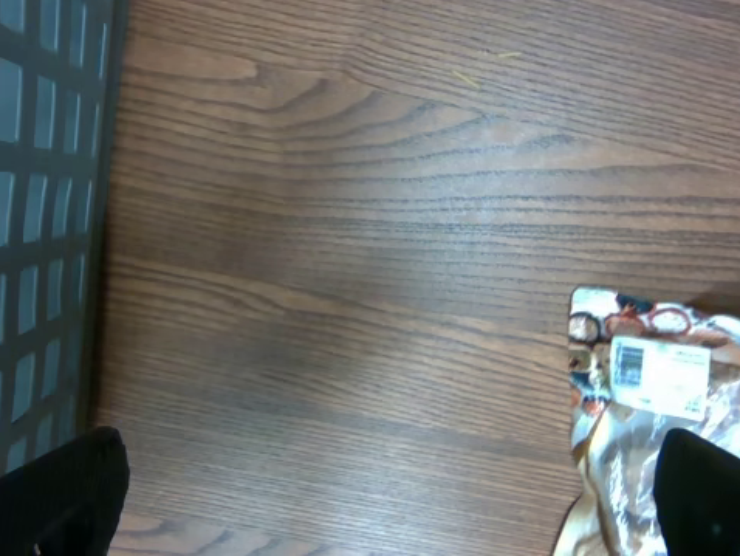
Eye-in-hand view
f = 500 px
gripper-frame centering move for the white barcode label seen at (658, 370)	right 170 mm, then down 115 mm
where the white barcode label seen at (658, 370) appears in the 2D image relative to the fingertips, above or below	above
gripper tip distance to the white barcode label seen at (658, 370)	275 mm
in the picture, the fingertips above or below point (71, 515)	above
